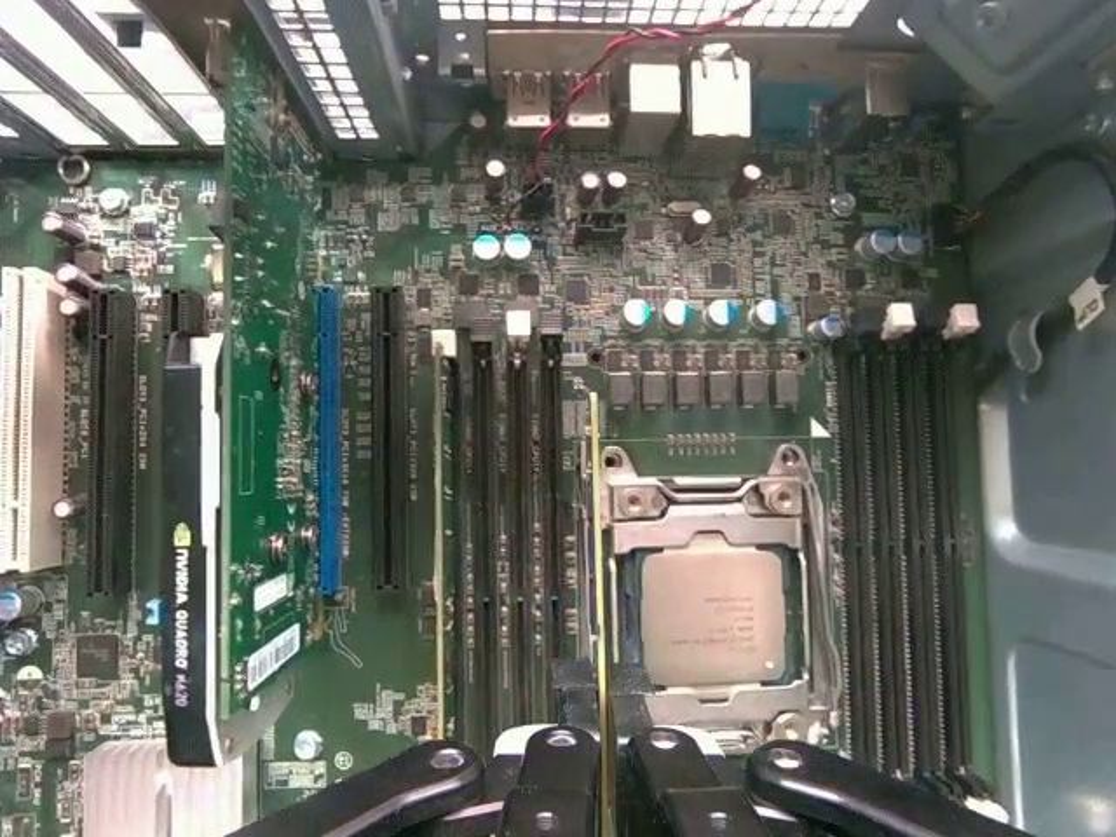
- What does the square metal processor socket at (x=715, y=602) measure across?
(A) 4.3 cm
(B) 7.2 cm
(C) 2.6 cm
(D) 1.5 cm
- (A)
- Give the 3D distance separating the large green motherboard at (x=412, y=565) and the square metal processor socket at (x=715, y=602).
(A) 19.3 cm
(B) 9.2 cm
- (B)
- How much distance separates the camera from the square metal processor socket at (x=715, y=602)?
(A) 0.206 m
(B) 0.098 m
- (A)
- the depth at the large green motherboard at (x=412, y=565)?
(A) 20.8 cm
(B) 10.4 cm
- (A)
